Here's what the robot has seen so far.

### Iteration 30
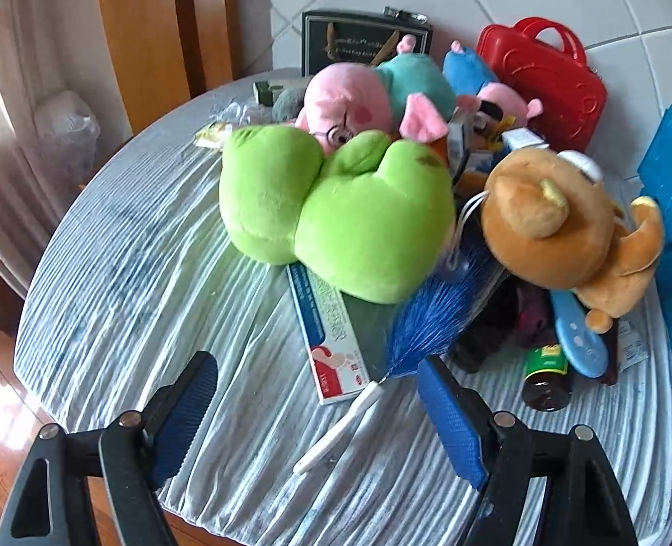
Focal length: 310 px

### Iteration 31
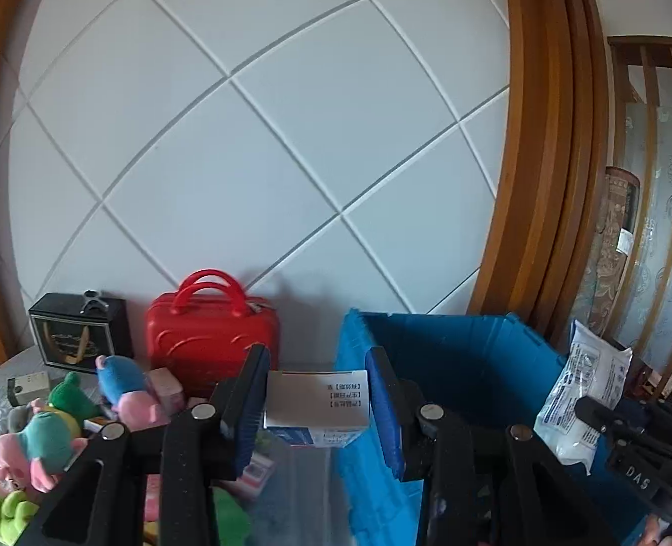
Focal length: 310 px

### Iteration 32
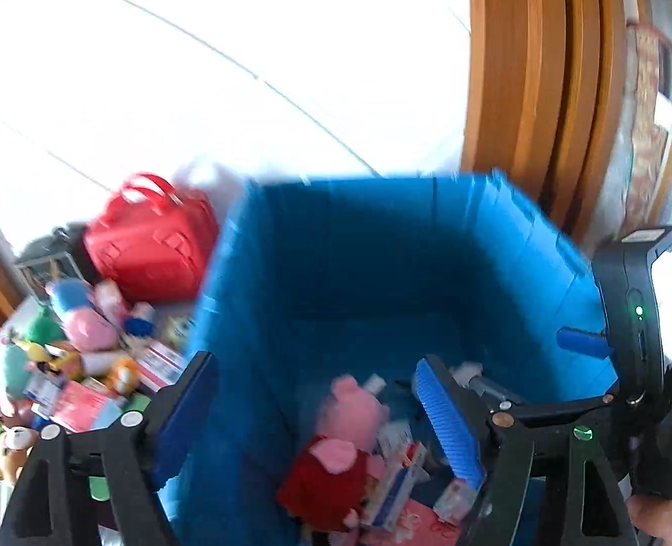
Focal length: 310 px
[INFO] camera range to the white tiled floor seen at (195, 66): 47 cm
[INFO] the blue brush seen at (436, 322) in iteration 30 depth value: 22 cm
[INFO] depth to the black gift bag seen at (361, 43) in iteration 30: 51 cm
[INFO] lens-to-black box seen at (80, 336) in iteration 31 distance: 55 cm
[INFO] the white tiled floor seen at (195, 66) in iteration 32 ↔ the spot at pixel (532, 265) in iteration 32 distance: 68 cm
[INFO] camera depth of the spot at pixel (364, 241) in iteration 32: 50 cm
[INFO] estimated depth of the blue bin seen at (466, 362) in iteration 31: 65 cm
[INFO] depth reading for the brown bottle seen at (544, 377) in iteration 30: 20 cm
